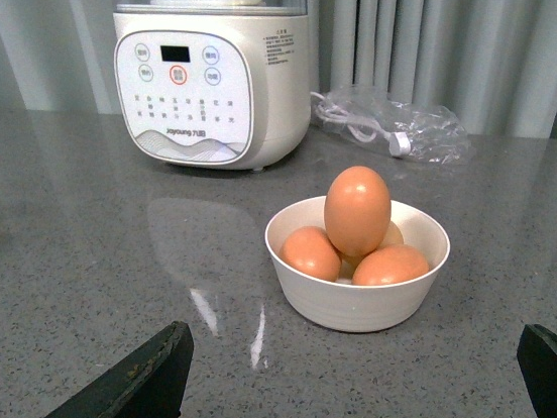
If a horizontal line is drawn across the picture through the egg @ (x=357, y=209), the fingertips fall below it.
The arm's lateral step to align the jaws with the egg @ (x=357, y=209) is 1.7 cm to the right.
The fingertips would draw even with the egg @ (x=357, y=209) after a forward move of 14.4 cm.
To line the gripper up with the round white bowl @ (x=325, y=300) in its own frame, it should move 0.3 cm to the left and 7.5 cm down.
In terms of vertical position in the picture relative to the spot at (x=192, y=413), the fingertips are further up.
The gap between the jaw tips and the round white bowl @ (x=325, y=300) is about 13.3 cm.
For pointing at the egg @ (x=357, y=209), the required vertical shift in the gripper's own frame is down.
